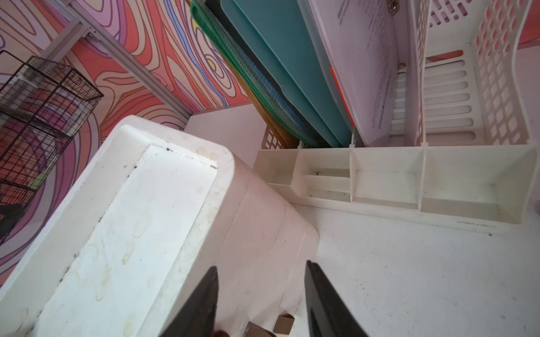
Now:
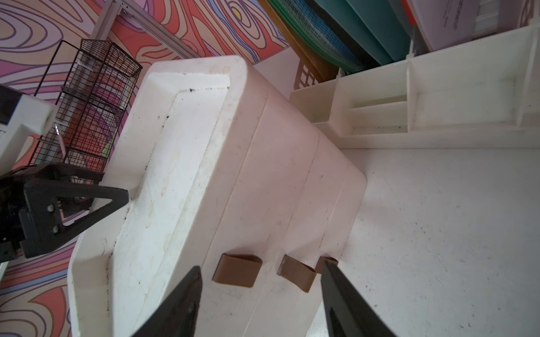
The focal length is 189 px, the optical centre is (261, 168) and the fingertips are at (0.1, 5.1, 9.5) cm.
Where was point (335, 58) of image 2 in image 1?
[297, 132]
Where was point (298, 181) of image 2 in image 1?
[266, 251]
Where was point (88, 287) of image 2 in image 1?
out of view
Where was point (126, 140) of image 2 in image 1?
[82, 190]
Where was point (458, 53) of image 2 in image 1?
[382, 152]
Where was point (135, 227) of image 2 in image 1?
[79, 296]
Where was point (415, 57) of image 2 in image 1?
[355, 147]
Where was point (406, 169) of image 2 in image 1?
[349, 230]
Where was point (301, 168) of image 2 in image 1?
[269, 239]
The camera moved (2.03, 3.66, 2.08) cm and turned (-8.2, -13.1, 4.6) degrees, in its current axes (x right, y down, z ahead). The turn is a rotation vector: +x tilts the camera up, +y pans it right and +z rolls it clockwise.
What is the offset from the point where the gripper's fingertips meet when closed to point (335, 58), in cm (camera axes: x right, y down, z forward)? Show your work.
In image 1: (297, 132)
Lens distortion: small, but non-square pixels can throw off triangulation
Depth ≈ 25.2 cm
Right of the camera ≈ 9.9 cm
Down from the camera ≈ -13.7 cm
From the fingertips = (right, down, depth) − fingertips = (9.9, -13.7, 25.2) − (0.1, 5.1, 9.5) = (9.8, -18.8, 15.7) cm
Is that point where the fingertips would close? no
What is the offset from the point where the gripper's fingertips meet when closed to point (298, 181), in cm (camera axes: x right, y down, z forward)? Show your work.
In image 1: (266, 251)
Lens distortion: small, but non-square pixels can throw off triangulation
Depth ≈ 17.6 cm
Right of the camera = (x − centre x) × depth ÷ focal length = (298 − 261) × 17.6 ÷ 189 = 3.4 cm
Down from the camera = (y − centre y) × depth ÷ focal length = (181 − 168) × 17.6 ÷ 189 = 1.2 cm
From the fingertips = (right, down, depth) − fingertips = (3.4, 1.2, 17.6) − (0.1, 5.1, 9.5) = (3.3, -3.9, 8.1) cm
Is that point where the fingertips would close? no
